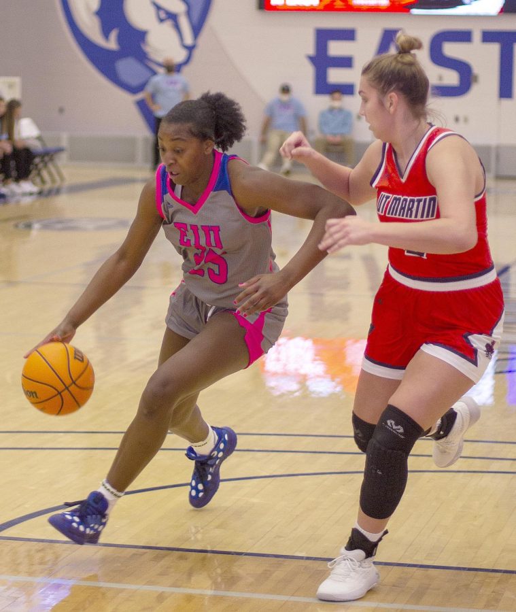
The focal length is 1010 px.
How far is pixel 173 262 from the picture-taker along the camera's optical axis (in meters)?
9.95

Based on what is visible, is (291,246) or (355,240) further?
(291,246)

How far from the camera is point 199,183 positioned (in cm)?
348

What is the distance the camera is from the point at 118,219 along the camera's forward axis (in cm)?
1291

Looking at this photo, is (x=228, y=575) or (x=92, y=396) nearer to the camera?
(x=228, y=575)

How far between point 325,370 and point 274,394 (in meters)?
0.60

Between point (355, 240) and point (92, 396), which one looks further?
point (92, 396)

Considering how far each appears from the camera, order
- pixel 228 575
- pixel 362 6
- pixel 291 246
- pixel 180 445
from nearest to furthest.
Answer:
pixel 228 575
pixel 180 445
pixel 291 246
pixel 362 6

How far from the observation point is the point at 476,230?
2.89 metres

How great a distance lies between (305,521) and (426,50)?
1553cm

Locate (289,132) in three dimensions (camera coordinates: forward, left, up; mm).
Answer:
(18531, -586, 3184)

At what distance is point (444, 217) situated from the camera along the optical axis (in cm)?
286

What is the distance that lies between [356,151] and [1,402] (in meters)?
14.0

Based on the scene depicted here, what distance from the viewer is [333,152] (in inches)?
731

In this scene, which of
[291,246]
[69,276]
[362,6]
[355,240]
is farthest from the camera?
[362,6]

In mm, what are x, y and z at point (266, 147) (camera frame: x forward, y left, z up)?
(19047, -166, 2990)

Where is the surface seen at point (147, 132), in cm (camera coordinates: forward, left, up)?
(1983, 217, 339)

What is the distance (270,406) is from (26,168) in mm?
10754

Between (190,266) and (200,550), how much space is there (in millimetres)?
1008

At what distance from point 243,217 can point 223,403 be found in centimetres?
214

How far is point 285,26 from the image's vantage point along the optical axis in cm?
1872

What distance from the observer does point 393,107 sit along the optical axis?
10.2 ft

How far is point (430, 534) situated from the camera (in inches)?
145
